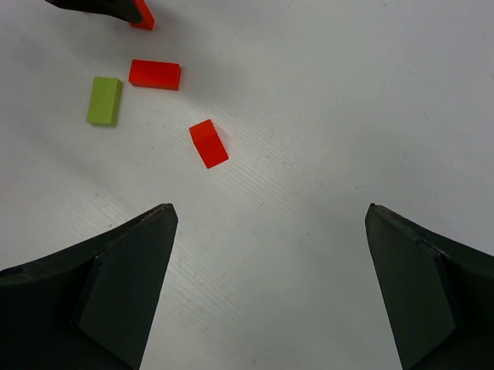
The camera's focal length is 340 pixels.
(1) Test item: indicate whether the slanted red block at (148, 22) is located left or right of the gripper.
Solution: Confirmed: left.
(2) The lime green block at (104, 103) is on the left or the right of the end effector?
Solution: Should be left.
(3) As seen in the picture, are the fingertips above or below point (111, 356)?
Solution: In the picture, the fingertips are above point (111, 356).
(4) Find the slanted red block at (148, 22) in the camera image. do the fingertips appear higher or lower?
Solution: The fingertips are lower in the camera image.
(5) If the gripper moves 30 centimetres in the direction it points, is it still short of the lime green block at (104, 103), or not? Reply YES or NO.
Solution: NO
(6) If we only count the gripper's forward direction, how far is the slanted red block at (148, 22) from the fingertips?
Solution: The slanted red block at (148, 22): 26.6 centimetres.
